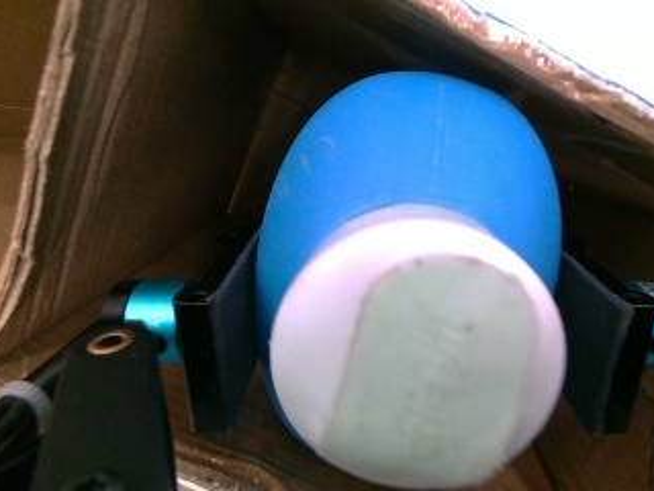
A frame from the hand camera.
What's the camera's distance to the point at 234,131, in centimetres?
19.3 centimetres
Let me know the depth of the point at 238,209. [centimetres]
24.3 centimetres
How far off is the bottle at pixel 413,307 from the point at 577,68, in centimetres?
5.1 centimetres
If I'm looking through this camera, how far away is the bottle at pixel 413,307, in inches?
2.3 inches
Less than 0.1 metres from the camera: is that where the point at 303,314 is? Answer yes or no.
yes
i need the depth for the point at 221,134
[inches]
7.0 inches
